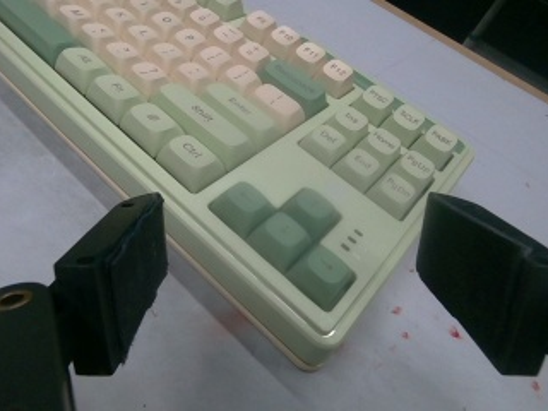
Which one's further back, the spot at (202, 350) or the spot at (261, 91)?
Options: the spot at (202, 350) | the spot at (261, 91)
the spot at (261, 91)

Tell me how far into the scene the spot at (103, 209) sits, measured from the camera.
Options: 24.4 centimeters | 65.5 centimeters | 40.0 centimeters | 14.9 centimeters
14.9 centimeters

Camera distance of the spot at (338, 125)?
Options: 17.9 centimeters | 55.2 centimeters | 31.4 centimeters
17.9 centimeters

